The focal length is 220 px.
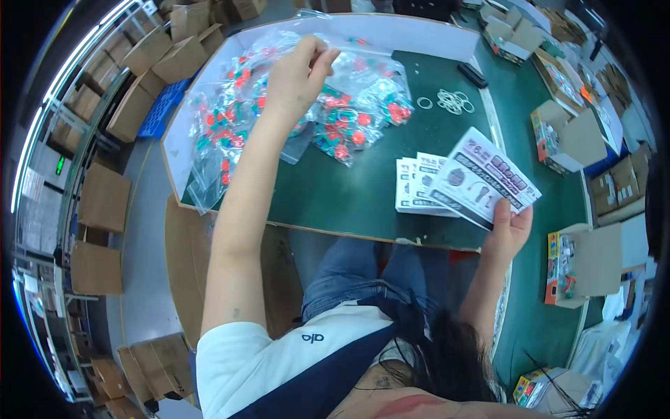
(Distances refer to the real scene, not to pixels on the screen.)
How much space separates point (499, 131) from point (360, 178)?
0.39m

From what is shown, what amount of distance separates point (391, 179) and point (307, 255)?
0.79 m

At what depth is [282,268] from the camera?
0.92m

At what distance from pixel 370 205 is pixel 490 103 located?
462mm

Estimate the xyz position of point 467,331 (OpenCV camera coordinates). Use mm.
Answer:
(214, 198, 254)

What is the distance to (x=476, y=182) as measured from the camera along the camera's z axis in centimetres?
19.7

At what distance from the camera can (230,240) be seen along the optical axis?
24.3cm

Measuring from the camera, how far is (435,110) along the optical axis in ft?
1.44

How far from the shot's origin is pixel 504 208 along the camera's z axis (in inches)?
7.68

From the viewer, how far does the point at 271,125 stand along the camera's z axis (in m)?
0.23

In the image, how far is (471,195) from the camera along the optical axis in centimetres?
20.6

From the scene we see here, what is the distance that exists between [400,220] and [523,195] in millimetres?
238

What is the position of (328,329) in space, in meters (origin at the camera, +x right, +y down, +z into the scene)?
(-0.008, 0.151, 0.237)

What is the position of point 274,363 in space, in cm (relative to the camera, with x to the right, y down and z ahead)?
(-5.9, 15.2, 16.4)

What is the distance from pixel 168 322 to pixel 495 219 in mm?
1953

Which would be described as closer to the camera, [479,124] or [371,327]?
[371,327]

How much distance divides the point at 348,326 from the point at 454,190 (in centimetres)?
20.7

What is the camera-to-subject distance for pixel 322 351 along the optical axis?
0.20 metres

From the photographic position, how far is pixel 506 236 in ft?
0.65
